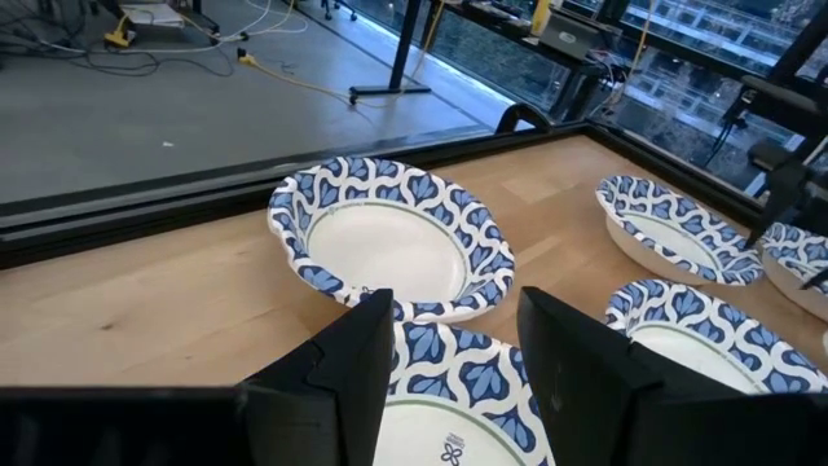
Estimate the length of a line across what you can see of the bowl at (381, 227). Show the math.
Actual size ≈ 17.6 cm
Opposite edges: (270, 207), (512, 271)
Apparent size = √((512 - 270)² + (271 - 207)²) = 250 px
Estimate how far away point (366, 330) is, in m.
0.080
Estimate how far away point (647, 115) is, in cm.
295.8
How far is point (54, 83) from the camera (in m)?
1.992
